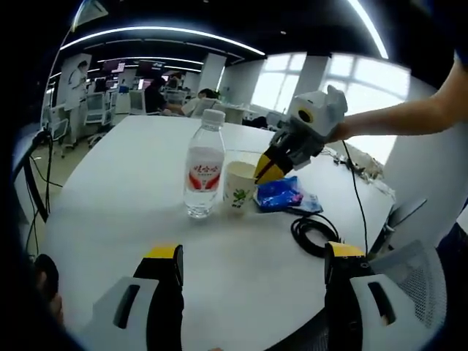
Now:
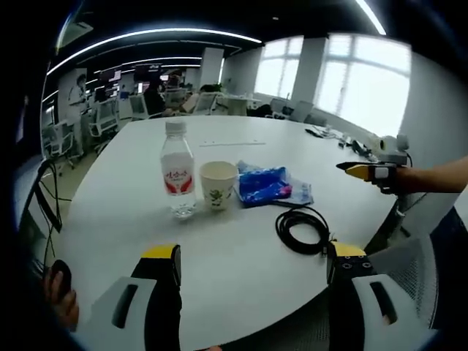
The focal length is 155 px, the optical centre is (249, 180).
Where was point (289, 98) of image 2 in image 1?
[285, 113]
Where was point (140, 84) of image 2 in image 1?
[141, 80]
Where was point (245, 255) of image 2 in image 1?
[268, 259]
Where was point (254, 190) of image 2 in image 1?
[268, 196]
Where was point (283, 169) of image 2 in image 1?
[295, 178]
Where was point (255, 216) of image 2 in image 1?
[271, 221]
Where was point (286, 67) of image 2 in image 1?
[285, 82]
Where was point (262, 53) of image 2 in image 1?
[264, 66]
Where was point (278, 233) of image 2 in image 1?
[294, 238]
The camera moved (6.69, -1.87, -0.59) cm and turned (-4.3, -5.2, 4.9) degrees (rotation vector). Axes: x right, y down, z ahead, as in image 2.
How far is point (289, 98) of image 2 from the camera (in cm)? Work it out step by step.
Same point in image 1: (285, 113)
Lens distortion: too large to triangulate
Depth ≈ 305.3 cm
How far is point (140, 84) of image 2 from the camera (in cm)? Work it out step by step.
Same point in image 1: (141, 80)
Lens distortion: too large to triangulate
Depth ≈ 209.4 cm
